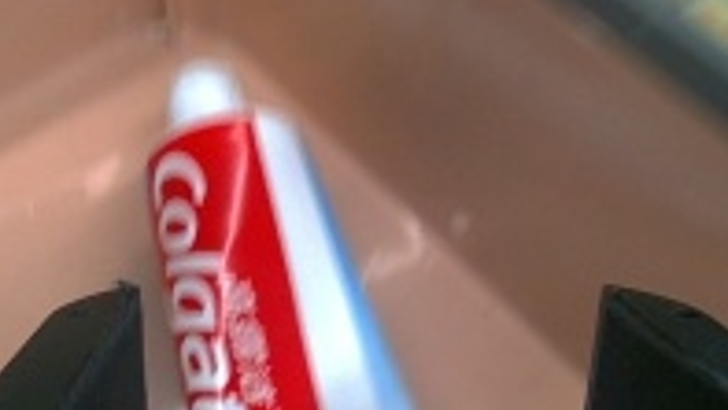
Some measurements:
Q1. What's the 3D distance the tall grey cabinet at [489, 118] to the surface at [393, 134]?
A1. I can't find the tall grey cabinet in this picture.

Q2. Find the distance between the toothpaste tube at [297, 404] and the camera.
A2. Somewhere near 5.2 inches.

